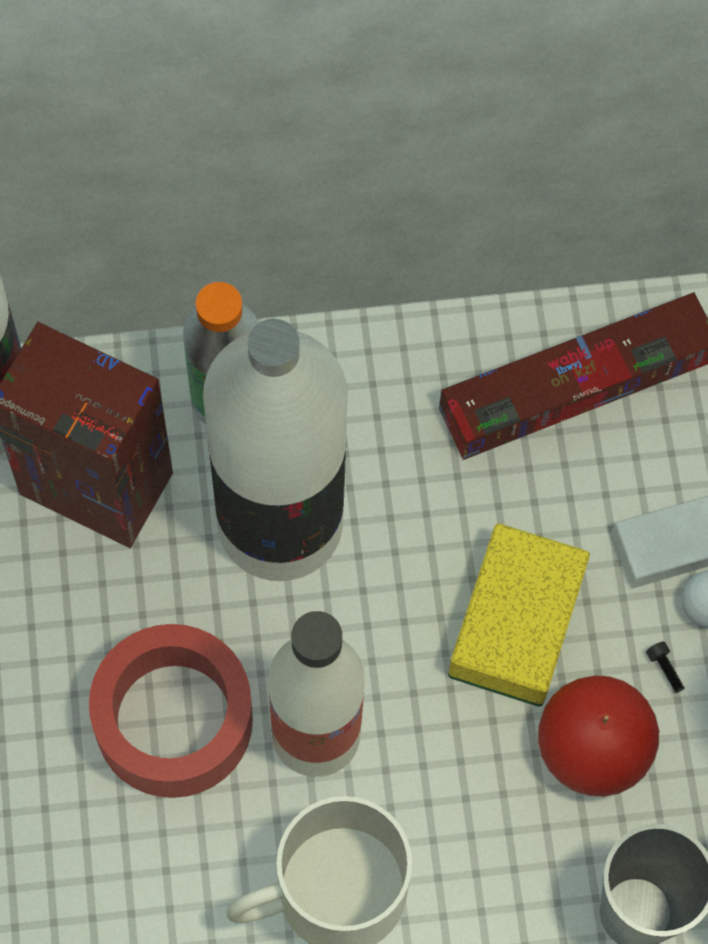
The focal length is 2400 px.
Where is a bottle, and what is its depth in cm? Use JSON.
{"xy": [277, 450], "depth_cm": 143.5}
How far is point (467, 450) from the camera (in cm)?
167.6
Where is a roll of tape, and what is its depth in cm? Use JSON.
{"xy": [148, 658], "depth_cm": 160.6}
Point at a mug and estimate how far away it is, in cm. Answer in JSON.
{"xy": [336, 875], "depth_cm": 158.3}
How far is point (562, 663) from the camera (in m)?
1.64
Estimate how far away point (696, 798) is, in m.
1.61
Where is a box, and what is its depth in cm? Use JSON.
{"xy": [576, 376], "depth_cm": 167.7}
